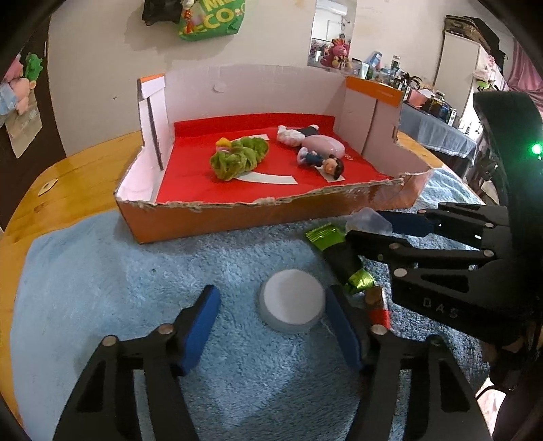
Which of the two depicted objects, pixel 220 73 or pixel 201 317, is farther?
pixel 220 73

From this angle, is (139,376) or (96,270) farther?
(96,270)

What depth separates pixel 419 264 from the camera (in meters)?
0.091

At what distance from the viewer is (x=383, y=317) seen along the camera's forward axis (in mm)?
106

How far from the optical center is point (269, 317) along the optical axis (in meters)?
0.109

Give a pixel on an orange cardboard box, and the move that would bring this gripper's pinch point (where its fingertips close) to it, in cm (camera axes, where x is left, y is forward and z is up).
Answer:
[210, 221], offset (3.9, 0.0, 4.4)

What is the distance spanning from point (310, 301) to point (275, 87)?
0.286 m

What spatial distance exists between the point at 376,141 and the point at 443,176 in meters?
0.165

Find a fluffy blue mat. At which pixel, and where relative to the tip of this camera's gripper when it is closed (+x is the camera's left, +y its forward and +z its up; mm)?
(112, 282), offset (114, -17, 2)

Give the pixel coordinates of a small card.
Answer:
(47, 187)

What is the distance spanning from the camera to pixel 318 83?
9.84 inches

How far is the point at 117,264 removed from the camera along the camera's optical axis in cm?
12.3

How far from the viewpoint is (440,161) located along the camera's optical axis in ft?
1.151

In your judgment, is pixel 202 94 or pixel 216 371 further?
pixel 202 94

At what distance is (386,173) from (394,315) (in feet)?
0.597

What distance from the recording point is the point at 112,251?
0.130 m

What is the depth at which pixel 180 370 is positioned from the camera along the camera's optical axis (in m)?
0.059

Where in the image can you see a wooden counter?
(78, 163)

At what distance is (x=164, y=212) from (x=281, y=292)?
85 mm

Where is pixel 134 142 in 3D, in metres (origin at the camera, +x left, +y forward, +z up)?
(0.245, 0.283, 0.166)

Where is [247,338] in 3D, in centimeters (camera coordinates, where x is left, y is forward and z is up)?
(1.4, 10.5, -5.7)
